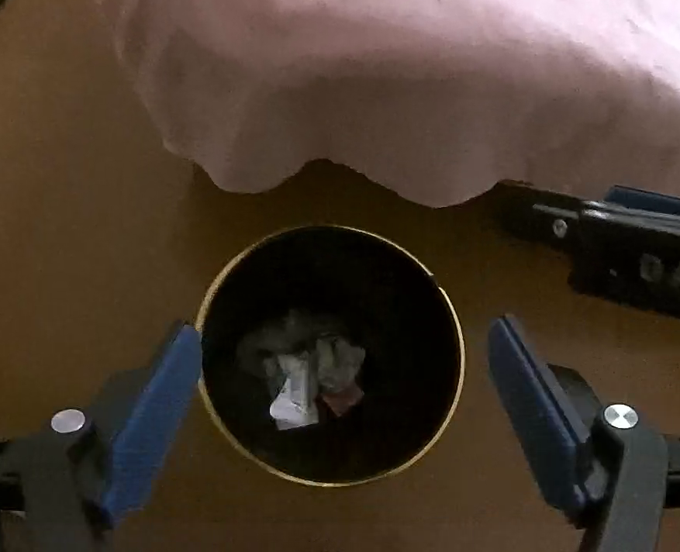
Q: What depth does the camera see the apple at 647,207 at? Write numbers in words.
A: not in the image
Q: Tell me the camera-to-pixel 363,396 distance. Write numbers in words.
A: six hundred sixteen millimetres
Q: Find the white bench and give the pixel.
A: can't see any white bench
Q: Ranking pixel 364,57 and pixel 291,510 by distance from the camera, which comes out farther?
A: pixel 291,510
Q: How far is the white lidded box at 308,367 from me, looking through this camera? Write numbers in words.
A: not found
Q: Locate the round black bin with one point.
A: 450,319
